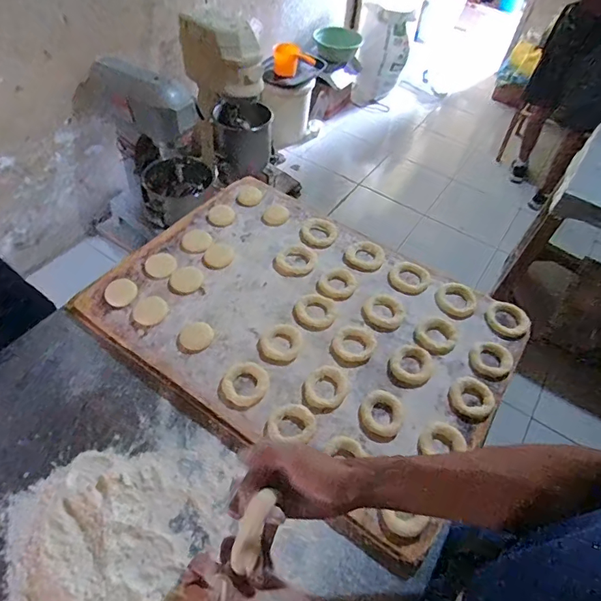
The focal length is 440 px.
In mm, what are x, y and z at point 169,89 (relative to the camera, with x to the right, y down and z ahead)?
(-452, -730, 1516)

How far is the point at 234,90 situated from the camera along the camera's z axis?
1.822 meters

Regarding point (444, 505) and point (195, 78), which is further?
point (195, 78)

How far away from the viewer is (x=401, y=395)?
60.0 cm

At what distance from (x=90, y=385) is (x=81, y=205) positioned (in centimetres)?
147.4

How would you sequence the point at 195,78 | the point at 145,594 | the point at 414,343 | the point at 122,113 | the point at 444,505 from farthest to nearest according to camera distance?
the point at 195,78 → the point at 122,113 → the point at 414,343 → the point at 145,594 → the point at 444,505

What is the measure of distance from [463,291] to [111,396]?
1.833 feet

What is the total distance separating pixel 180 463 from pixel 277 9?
248.8 cm

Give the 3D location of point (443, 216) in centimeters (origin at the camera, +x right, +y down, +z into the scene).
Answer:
(74.7, -43.8, 228.9)

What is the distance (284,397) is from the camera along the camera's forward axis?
1.922 feet

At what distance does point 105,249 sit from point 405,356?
5.359 ft

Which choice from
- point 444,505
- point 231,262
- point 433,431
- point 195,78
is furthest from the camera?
point 195,78

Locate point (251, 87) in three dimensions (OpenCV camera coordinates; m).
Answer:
(-0.202, -0.874, 1.799)

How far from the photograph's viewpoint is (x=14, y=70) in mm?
1512

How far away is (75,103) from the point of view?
1666 mm

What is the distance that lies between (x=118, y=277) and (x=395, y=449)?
1.587ft

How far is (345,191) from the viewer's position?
7.510ft

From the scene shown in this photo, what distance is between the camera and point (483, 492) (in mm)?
415

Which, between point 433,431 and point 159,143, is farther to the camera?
point 159,143

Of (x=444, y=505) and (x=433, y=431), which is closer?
(x=444, y=505)

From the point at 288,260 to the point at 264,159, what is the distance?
1459 mm

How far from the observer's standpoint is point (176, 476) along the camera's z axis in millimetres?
538

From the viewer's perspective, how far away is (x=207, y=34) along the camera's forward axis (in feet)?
5.524
